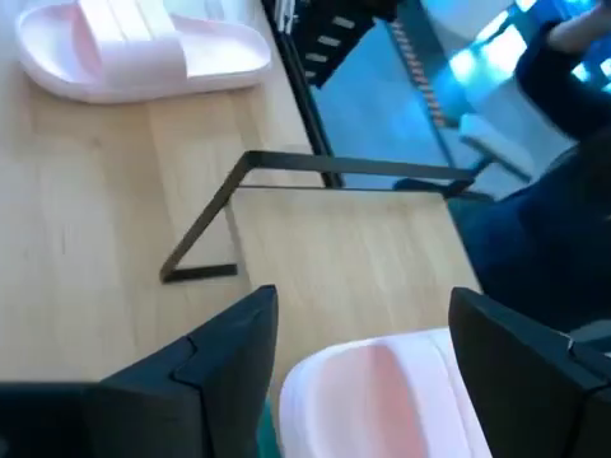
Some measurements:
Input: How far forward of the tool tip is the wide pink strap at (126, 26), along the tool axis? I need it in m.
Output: It's 0.307 metres.
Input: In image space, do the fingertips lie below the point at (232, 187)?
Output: Yes.
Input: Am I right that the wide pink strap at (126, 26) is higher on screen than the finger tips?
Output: Yes.
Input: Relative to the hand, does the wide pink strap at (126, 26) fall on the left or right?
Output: Left for the wide pink strap at (126, 26).
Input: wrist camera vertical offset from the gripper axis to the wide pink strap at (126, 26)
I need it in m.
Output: That's 0.105 metres up, gripper frame.
